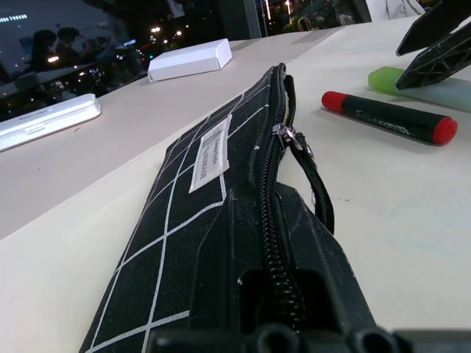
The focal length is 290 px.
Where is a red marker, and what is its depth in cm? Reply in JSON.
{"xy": [436, 129], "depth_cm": 18.8}
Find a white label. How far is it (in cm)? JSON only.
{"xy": [211, 163], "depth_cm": 15.7}
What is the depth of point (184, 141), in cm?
22.1
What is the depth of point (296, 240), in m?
0.07
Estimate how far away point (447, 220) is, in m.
0.14
